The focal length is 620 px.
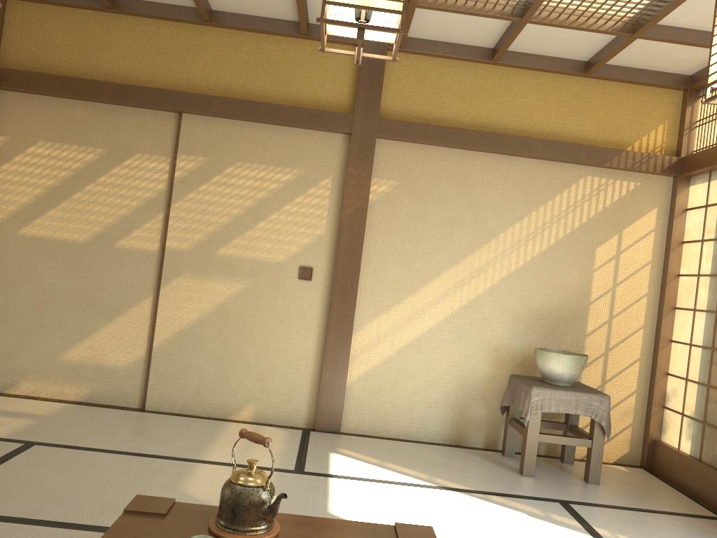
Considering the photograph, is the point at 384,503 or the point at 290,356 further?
the point at 290,356

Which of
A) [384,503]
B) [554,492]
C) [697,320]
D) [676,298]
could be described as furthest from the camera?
[676,298]

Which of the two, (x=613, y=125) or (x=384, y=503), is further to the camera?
(x=613, y=125)

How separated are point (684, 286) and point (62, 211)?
466 cm

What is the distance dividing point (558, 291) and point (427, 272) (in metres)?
1.01

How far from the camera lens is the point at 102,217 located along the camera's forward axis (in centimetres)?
464

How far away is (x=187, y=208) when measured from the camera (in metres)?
4.64

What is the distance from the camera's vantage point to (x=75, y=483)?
3.02 metres

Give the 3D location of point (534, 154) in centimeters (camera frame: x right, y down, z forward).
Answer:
(132, -86, 467)

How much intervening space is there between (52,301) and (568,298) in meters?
3.89

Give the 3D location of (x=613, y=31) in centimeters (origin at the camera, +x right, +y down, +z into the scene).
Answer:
(162, -151, 394)

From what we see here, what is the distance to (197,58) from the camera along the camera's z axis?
4.65m

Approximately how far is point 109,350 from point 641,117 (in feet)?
14.5

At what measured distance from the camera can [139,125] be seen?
466 centimetres

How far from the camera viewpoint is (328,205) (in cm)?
468

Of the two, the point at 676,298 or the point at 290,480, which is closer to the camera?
the point at 290,480

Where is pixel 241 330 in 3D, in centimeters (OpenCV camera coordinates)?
(-87, 46, 465)

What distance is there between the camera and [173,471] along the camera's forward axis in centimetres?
334

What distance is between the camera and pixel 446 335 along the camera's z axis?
4700mm

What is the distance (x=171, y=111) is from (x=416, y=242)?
6.81 ft

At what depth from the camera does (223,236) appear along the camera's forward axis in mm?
4648

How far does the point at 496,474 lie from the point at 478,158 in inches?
89.8

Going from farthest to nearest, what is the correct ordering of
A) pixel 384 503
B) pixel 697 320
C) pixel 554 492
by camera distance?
pixel 697 320, pixel 554 492, pixel 384 503
